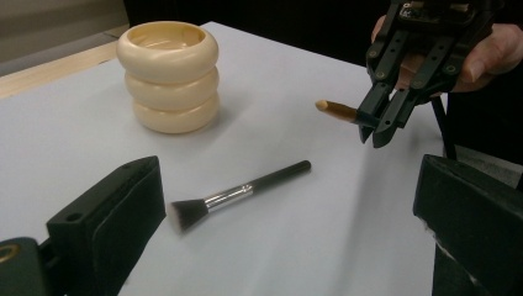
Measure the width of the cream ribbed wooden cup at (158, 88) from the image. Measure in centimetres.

Maybe 10 centimetres.

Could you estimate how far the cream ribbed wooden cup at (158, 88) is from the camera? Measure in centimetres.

27 centimetres.

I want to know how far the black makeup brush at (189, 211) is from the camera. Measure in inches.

Somewhere near 9 inches.

